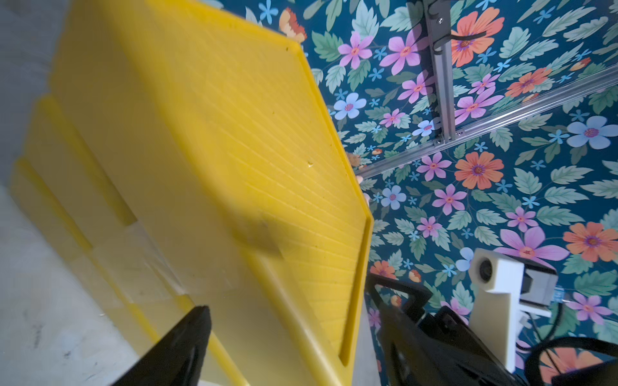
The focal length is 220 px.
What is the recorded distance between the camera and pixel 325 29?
407 mm

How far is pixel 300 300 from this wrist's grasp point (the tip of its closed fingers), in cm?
0.6

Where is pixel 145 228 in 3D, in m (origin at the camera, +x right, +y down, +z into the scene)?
(-0.082, 0.017, 0.115)

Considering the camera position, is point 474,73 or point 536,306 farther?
point 474,73

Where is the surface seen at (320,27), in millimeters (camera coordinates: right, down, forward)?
(41, -293, 403)

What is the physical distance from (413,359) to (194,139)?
0.344 ft

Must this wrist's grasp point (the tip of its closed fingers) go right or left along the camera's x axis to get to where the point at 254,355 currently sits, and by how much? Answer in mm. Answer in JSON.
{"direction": "left", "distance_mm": 23}

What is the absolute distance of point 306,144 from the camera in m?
0.174

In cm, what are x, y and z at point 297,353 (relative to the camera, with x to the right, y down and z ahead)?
(0.0, 6.7, 9.7)

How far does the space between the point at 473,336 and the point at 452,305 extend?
1.976ft

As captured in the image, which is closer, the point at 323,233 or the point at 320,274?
the point at 320,274

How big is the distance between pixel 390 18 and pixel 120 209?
503 millimetres

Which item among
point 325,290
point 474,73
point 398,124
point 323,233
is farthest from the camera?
point 398,124

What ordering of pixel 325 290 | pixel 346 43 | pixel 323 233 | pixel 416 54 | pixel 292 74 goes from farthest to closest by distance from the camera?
pixel 416 54 > pixel 346 43 > pixel 292 74 > pixel 323 233 > pixel 325 290

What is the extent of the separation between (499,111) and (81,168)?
940mm

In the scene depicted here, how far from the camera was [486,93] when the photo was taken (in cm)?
59.0

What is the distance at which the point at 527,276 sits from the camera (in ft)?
0.531

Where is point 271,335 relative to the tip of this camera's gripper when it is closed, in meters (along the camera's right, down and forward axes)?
(-0.013, 0.011, 0.005)

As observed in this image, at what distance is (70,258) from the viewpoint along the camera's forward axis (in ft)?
0.605

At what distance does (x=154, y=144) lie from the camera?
0.088 m

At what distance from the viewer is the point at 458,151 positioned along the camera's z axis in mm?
736

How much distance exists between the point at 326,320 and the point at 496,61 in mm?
685

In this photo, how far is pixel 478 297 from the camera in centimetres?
19.3

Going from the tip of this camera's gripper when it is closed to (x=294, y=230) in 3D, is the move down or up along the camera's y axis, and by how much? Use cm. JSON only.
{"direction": "up", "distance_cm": 3.1}

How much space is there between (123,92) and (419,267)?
851 millimetres

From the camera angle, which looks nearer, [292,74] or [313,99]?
[292,74]

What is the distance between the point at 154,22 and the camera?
0.274ft
